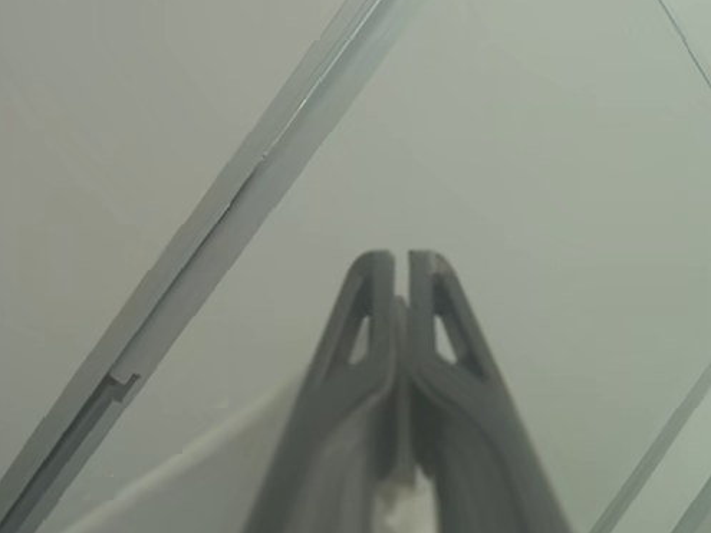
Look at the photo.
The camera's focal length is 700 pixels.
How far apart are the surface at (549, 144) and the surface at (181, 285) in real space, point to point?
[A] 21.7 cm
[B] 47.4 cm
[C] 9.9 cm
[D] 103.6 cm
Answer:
[B] 47.4 cm
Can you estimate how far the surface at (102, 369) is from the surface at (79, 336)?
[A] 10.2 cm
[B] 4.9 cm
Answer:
[B] 4.9 cm
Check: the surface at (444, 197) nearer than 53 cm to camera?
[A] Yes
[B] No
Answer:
[B] No
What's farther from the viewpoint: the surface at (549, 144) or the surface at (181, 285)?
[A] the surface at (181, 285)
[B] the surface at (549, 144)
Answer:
[B] the surface at (549, 144)
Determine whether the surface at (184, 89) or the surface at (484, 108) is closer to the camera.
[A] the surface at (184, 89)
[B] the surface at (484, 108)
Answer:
[A] the surface at (184, 89)
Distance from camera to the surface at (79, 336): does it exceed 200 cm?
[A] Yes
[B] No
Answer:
[B] No
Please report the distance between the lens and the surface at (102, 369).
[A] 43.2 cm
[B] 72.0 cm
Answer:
[B] 72.0 cm
